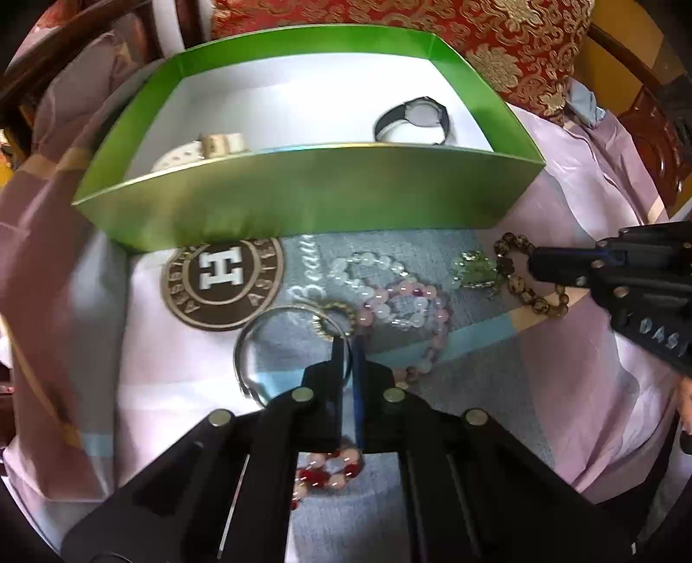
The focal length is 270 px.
Between pixel x=190, y=270 and pixel x=359, y=113, what's closest to the camera?
1) pixel x=190, y=270
2) pixel x=359, y=113
Answer: 1
Say the depth of pixel x=159, y=200.
1) 0.425 metres
2) 0.214 metres
3) 0.108 metres
4) 0.842 metres
Answer: 3
I'd like the distance from the camera to pixel x=466, y=370.
1) 0.080 metres
2) 0.214 metres
3) 0.130 metres
Answer: 3
How far away from the viewer does pixel x=443, y=299 sit?
1) 0.148 metres
2) 0.078 metres
3) 0.021 metres
4) 0.041 metres
Answer: 1
Estimate depth: pixel x=451, y=262.
1) 0.158 metres
2) 0.096 metres
Answer: 1
